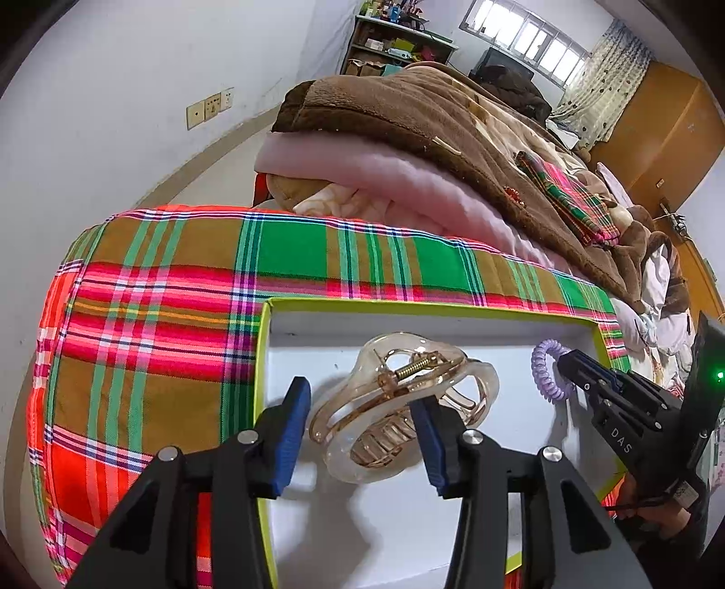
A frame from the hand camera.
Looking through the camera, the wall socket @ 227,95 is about 29.1 inches away.
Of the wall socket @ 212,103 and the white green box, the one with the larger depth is the wall socket.
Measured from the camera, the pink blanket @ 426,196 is 12.2 inches away.
